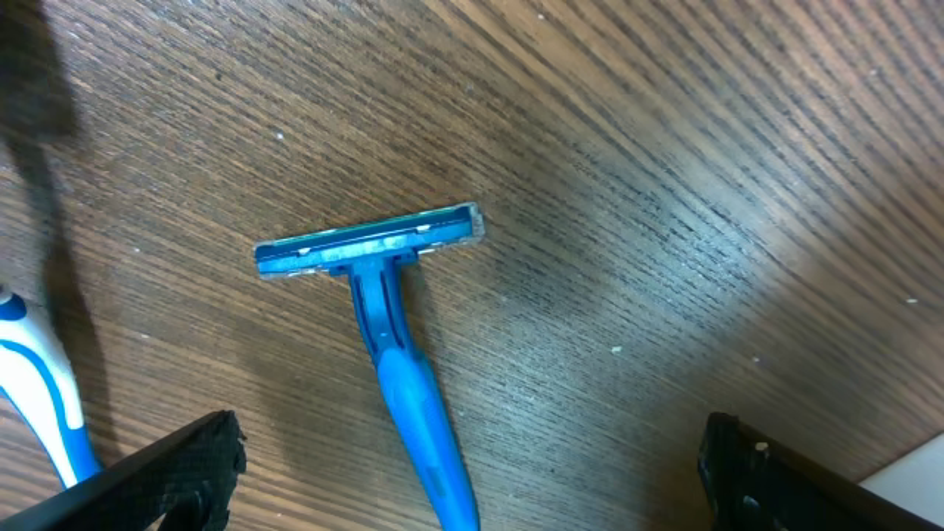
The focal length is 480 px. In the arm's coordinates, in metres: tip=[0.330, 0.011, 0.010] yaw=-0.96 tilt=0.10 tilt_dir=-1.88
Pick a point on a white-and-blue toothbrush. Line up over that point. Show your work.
White-and-blue toothbrush: at (37, 378)
Where the gripper would land: (462, 355)
Error right in the image: about -0.089 m
Error up in the image: about 0.006 m (measured in the arm's xy plane; from this camera angle, the point appears below the landing spot)
Image right, in the arm's axes = (cos(yaw), sin(yaw)) = (cos(-0.96), sin(-0.96)) = (0.574, -0.819)
Image up, in the arm's axes = (-sin(yaw), cos(yaw)) = (0.819, 0.574)
Move = error right * image right + error up * image up = -0.089 * (0.574, -0.819) + 0.006 * (0.819, 0.574) = (-0.046, 0.076) m
Goal = tip + move = (0.330, 0.011) + (-0.046, 0.076) = (0.284, 0.087) m
Length of the move = sqrt((-0.046)^2 + 0.076^2) = 0.089 m
Already lined up (within 0.02 m)? 0.089 >= 0.02, so no
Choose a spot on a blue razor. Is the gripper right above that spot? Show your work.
Blue razor: at (362, 251)
Where the gripper would land: (462, 355)
Error right in the image: about -0.019 m
Error up in the image: about 0.035 m
Image right, in the arm's axes = (cos(yaw), sin(yaw)) = (cos(-0.96), sin(-0.96)) = (0.574, -0.819)
Image up, in the arm's axes = (-sin(yaw), cos(yaw)) = (0.819, 0.574)
Move = error right * image right + error up * image up = -0.019 * (0.574, -0.819) + 0.035 * (0.819, 0.574) = (0.018, 0.036) m
Goal = tip + move = (0.330, 0.011) + (0.018, 0.036) = (0.348, 0.047) m
Length of the move = sqrt(0.018^2 + 0.036^2) = 0.040 m
Lined up (within 0.02 m)? 0.040 >= 0.02, so no
